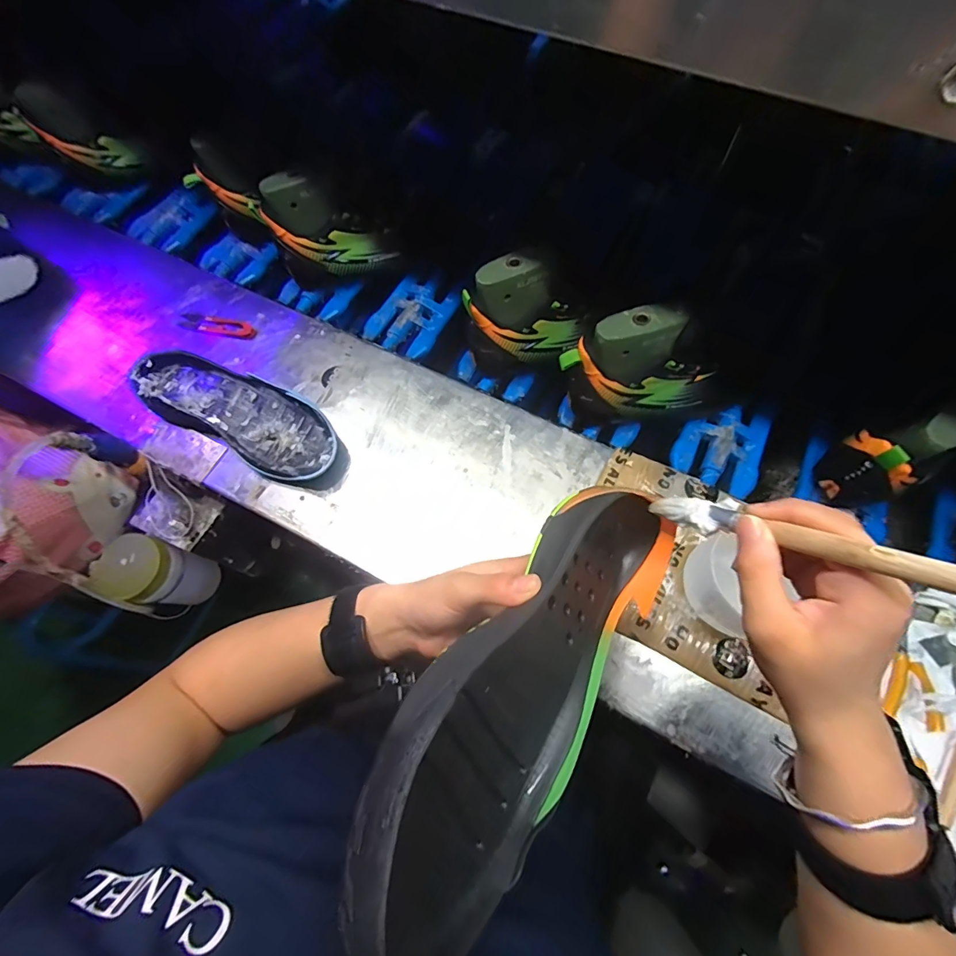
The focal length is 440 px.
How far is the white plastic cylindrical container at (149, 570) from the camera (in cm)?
54.5
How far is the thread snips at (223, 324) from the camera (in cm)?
54.9
